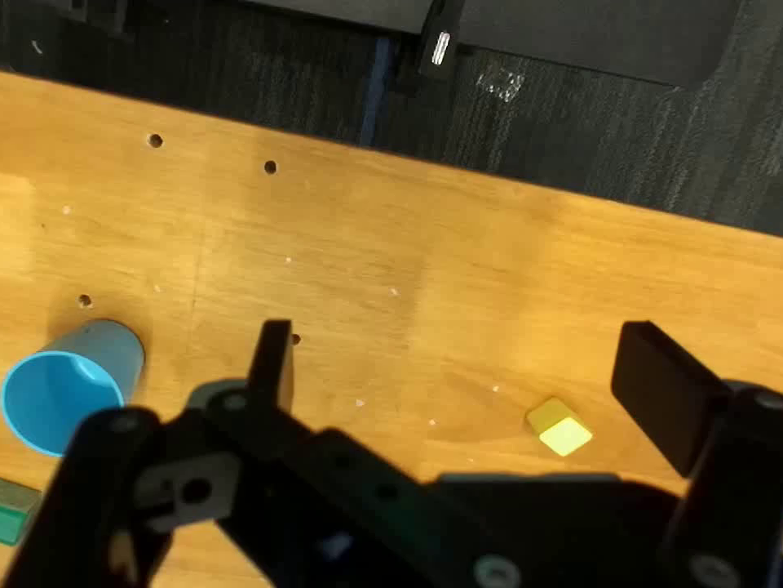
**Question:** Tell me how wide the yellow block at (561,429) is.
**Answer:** Best guess: 42 mm.

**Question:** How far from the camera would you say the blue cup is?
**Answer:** Around 452 mm.

